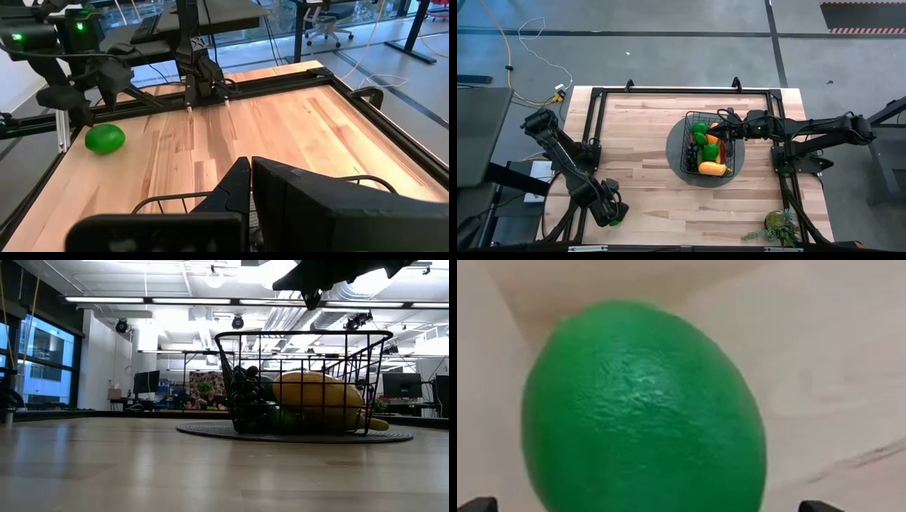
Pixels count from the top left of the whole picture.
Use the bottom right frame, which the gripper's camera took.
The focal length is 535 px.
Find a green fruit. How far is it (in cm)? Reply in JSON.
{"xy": [643, 438], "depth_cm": 13.0}
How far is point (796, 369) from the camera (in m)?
0.197
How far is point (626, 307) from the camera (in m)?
0.144
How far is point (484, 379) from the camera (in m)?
0.183
